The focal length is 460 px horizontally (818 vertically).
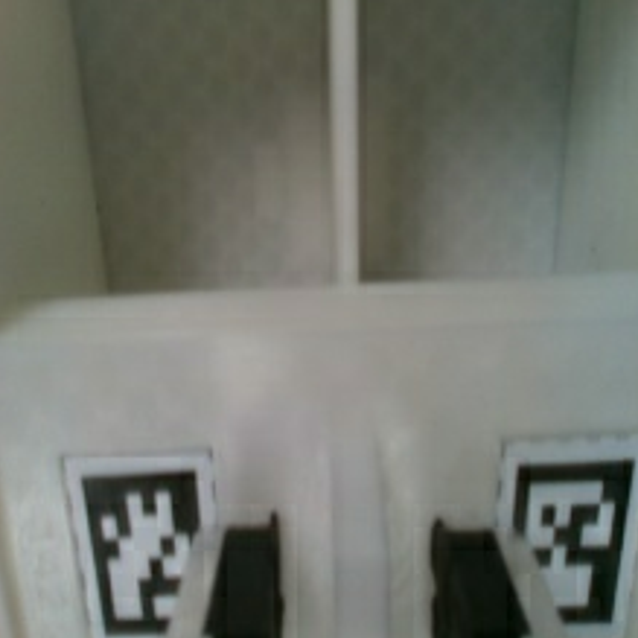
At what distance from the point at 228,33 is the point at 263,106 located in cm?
1.3

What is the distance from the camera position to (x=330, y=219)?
12.5 centimetres

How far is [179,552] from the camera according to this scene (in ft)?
0.252

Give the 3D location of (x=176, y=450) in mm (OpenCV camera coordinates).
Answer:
(-22, 12, 73)

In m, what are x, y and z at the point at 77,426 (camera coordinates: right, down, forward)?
(-0.038, 0.009, 0.072)

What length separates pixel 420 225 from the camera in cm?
12.5

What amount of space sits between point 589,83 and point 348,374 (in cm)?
8.2

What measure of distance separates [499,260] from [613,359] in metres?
0.056

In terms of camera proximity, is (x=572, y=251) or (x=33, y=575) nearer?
(x=33, y=575)

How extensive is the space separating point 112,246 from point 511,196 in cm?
10.9

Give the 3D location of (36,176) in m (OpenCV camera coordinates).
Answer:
(-0.056, -0.016, 0.092)

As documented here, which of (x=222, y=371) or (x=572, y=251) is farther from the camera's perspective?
(x=572, y=251)

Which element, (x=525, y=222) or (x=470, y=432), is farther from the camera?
(x=525, y=222)

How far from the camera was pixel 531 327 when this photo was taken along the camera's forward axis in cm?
7.0

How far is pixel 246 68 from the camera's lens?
116 mm

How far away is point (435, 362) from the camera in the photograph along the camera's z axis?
0.224 feet

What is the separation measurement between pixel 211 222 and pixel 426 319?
75 millimetres

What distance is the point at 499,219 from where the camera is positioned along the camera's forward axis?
0.125 meters

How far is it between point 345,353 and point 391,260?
63 mm

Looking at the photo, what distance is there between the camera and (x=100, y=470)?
0.074 metres

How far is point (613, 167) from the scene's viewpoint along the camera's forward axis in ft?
0.336
